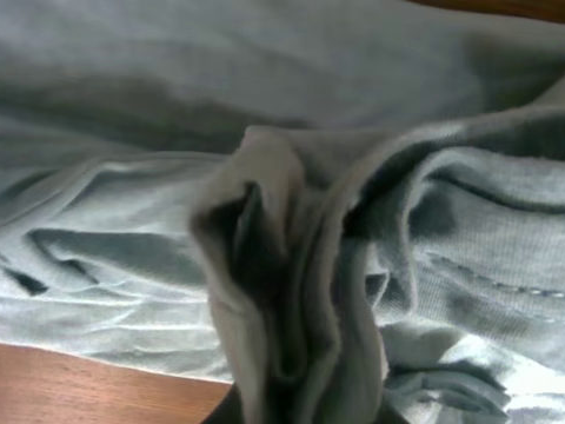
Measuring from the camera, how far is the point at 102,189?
0.144 metres

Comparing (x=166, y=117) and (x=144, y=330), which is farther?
(x=144, y=330)

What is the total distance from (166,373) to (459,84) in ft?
0.619

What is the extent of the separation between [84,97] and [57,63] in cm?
1.4

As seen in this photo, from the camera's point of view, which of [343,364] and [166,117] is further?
[166,117]

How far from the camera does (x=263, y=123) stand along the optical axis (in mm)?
142

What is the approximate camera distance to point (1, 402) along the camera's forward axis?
0.234 meters

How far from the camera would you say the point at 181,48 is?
13.5 centimetres

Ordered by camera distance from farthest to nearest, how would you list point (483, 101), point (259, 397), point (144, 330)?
point (144, 330)
point (483, 101)
point (259, 397)

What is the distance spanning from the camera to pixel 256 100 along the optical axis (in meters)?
0.140

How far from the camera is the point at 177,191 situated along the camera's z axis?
5.65 inches

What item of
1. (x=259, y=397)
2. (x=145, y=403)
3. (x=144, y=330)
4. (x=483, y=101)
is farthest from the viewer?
(x=145, y=403)

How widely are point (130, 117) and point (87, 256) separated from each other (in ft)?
0.191

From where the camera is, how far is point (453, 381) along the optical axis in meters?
0.164

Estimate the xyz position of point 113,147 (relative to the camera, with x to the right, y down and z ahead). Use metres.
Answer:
(-0.064, -0.024, 0.148)

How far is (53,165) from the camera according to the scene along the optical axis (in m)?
0.148

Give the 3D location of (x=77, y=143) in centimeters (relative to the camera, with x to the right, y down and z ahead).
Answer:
(-7.7, -2.6, 14.8)

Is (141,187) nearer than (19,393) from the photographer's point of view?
Yes

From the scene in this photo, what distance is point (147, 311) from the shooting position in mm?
178

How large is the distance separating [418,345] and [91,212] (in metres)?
0.144

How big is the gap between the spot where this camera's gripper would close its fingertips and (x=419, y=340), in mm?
89

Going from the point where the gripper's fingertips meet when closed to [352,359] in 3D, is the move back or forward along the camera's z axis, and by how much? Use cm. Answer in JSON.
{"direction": "back", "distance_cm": 1.9}

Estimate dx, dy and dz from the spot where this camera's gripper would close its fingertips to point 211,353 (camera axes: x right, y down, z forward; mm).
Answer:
(-40, 35, 96)

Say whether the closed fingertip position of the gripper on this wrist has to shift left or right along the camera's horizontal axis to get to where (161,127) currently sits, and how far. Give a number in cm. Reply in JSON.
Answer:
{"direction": "left", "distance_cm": 5.1}

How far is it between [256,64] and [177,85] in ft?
0.098

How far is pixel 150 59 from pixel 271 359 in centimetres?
11.2

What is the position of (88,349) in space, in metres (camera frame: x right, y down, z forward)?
(-0.097, 0.069, 0.196)
